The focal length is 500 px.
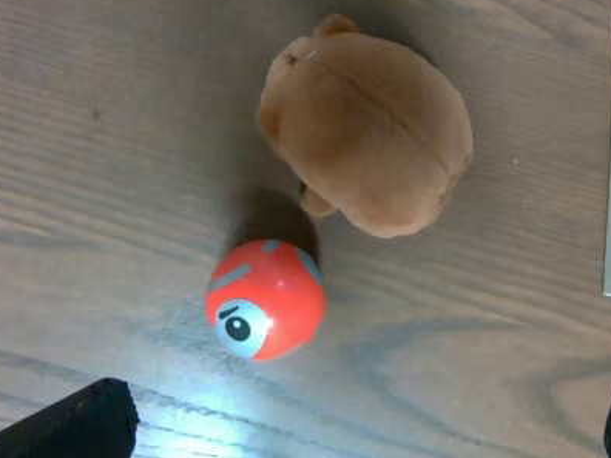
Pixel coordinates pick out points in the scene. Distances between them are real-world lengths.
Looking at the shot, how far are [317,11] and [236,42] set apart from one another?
51mm

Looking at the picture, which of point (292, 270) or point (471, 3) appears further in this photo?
point (471, 3)

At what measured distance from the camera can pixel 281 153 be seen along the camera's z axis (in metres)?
0.244

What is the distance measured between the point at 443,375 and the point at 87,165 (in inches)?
9.13

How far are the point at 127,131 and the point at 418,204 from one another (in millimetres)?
166

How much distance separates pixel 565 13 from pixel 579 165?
3.95 inches

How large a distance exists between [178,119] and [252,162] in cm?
4.7

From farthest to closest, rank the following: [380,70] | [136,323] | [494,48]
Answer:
[494,48] → [136,323] → [380,70]

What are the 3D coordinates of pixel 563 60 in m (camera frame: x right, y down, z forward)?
(0.166, -0.108, 0.305)

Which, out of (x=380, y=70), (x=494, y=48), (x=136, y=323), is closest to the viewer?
(x=380, y=70)

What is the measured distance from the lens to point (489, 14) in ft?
0.996

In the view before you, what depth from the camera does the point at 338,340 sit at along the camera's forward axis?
0.286 meters

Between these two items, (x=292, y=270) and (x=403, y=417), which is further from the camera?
(x=403, y=417)

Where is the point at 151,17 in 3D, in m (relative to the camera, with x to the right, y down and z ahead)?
(-0.085, -0.118, 0.291)

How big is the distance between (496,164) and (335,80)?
0.134 meters

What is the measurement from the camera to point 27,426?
78mm

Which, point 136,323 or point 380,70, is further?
point 136,323

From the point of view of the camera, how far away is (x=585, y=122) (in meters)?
0.303

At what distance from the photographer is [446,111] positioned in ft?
0.741

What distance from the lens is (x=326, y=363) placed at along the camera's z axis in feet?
0.935

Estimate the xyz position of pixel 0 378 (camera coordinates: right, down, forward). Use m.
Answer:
(-0.156, 0.077, 0.275)

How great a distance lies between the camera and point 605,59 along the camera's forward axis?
0.307 metres

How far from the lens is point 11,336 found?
276 mm
